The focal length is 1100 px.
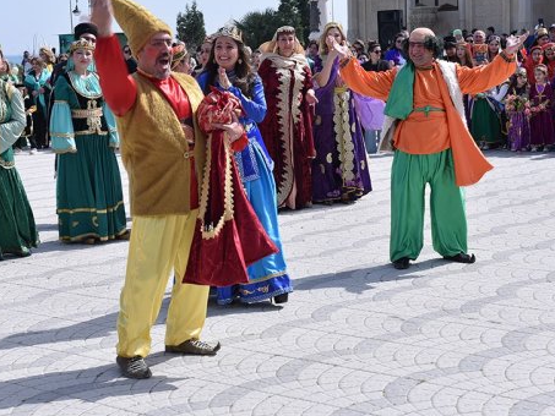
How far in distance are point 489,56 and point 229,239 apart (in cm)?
1319

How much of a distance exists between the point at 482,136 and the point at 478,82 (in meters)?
8.85

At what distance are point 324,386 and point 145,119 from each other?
1595 millimetres

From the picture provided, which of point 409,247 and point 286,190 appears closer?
point 409,247

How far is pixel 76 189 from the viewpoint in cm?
971

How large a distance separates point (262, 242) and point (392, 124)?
2.63 m

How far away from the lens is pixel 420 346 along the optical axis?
6.02m

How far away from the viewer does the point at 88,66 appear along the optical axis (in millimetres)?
9707

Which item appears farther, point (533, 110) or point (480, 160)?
point (533, 110)

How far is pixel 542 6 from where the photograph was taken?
27831 mm

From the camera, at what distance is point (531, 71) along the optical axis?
664 inches

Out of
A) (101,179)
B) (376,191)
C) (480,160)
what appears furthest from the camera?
(376,191)

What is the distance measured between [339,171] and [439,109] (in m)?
3.62

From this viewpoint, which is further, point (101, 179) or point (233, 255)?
point (101, 179)

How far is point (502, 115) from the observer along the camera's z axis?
668 inches

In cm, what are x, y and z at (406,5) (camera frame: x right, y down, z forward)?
(344, -542, 2922)

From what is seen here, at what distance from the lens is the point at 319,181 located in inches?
458

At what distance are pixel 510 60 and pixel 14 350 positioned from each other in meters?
4.03

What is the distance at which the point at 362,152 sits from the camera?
12.0 m

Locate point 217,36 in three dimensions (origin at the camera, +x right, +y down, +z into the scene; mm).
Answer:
(-374, -1073, 6822)

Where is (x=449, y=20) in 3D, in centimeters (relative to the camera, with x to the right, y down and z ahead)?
(449, -492, 2863)

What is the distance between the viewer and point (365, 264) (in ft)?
27.4

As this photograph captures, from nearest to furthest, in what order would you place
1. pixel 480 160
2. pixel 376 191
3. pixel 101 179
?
pixel 480 160, pixel 101 179, pixel 376 191
